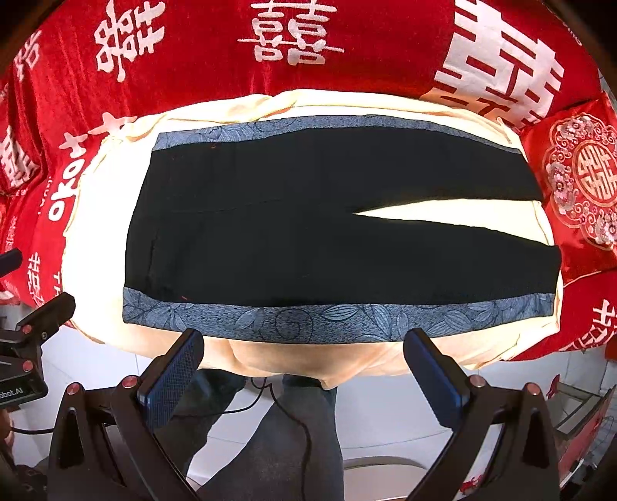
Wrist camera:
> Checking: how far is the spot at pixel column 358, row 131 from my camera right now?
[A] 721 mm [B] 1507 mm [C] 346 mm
[C]
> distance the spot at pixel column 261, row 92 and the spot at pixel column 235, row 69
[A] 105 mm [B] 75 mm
[B]
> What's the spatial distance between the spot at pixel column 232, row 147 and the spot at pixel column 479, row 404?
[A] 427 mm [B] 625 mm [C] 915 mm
[A]
